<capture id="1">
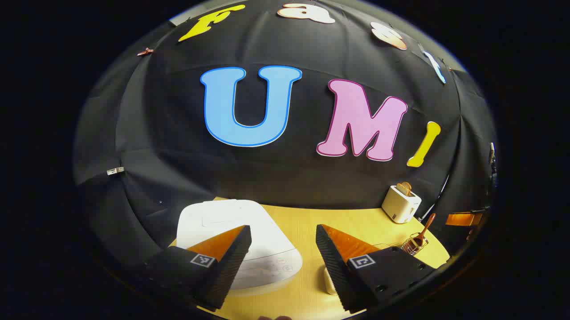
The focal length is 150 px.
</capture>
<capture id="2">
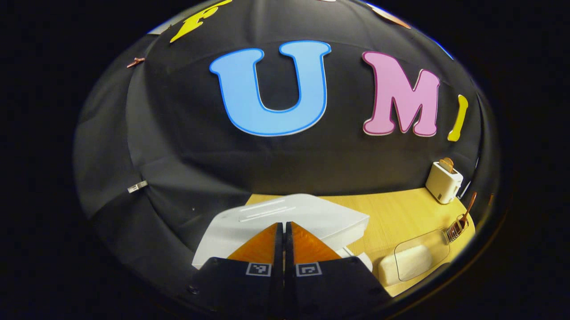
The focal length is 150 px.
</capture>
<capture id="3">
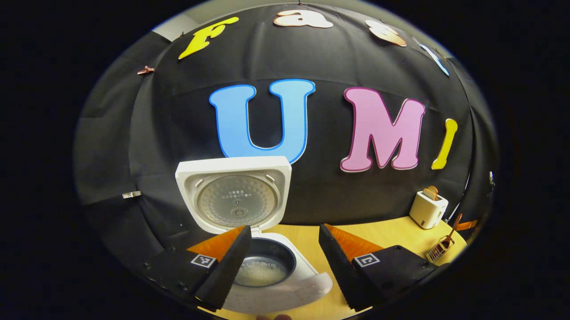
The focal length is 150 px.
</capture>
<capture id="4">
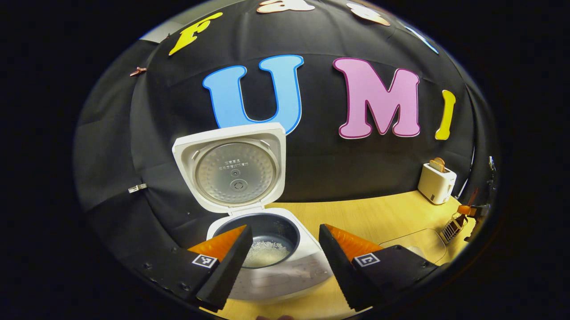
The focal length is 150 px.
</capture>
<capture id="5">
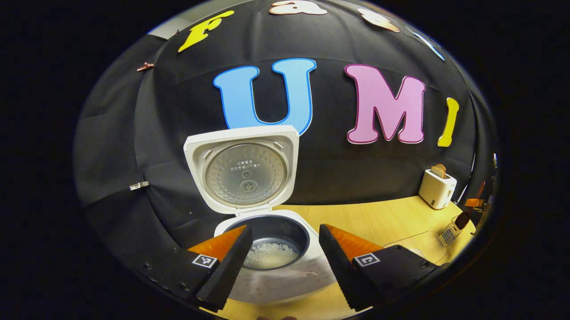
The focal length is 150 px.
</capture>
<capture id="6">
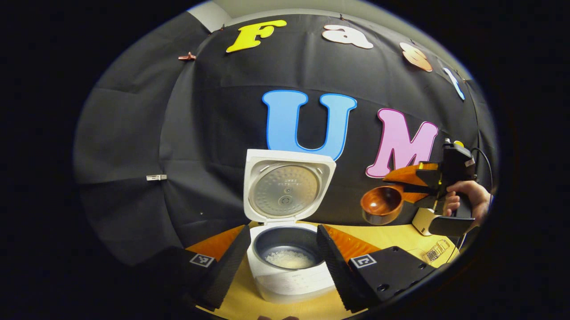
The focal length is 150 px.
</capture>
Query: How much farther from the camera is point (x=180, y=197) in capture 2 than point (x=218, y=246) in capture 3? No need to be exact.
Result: 43 centimeters
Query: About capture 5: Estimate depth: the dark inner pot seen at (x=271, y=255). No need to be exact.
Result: 32 centimeters
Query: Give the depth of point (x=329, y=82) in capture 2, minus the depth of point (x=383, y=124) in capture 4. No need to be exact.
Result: -8 centimeters
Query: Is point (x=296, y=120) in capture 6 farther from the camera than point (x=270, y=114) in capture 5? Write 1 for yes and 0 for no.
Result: 1
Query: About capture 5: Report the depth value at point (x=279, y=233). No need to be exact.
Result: 38 centimeters
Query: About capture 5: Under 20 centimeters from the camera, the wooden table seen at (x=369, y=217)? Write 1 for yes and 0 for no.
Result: 0
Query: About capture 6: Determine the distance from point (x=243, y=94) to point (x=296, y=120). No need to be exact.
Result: 24 centimeters
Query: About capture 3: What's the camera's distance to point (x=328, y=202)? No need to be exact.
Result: 51 centimeters
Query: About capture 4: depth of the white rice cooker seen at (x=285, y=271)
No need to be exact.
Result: 19 centimeters
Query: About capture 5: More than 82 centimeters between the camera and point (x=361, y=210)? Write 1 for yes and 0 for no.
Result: 0
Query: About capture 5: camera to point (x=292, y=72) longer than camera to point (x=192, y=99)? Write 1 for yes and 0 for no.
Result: 0
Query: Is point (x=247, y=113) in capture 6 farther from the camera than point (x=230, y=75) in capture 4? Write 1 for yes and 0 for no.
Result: 1
